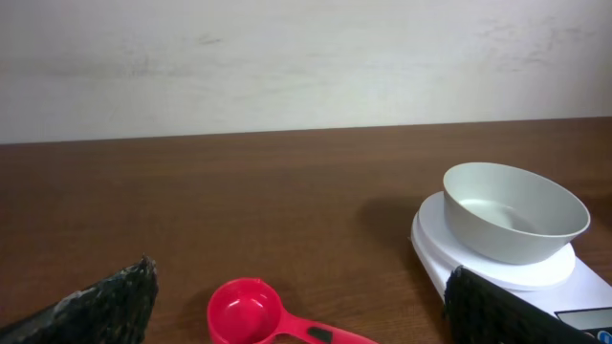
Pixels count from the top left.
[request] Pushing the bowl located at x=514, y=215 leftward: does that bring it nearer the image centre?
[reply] yes
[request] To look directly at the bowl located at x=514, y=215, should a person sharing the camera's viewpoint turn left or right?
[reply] right
